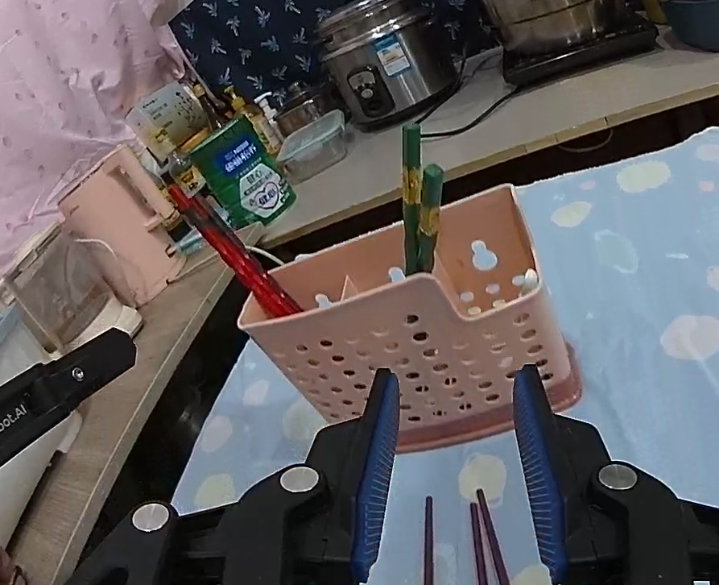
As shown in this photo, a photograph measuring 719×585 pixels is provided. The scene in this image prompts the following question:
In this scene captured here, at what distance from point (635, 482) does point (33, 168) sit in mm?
1083

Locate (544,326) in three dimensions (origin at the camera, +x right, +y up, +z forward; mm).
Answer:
(108, -21, 280)

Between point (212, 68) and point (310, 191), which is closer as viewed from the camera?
point (310, 191)

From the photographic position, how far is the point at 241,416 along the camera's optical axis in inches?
19.34

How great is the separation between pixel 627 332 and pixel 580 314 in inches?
1.84

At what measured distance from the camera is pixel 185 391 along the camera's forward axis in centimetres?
76.8

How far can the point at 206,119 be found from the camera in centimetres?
131.5

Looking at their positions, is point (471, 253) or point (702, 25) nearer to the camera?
point (471, 253)

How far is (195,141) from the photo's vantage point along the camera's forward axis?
1200 millimetres

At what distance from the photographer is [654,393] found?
27.7 centimetres

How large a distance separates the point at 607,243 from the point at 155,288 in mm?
721

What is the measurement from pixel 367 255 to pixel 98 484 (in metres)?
0.401

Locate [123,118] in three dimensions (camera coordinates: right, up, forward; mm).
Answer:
(-633, 430, 1142)

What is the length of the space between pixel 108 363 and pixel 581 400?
285mm

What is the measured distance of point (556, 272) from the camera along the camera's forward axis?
421 millimetres

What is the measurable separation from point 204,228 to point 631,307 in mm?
320

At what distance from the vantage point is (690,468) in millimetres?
227

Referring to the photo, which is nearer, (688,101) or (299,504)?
(299,504)

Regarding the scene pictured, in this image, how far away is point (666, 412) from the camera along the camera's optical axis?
26.2cm

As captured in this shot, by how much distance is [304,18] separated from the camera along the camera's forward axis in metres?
1.141

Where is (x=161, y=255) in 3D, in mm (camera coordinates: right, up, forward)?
(-354, 59, 835)

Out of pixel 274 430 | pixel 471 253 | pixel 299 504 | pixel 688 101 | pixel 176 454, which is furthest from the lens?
pixel 176 454

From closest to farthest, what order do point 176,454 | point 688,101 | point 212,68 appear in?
point 688,101 < point 176,454 < point 212,68
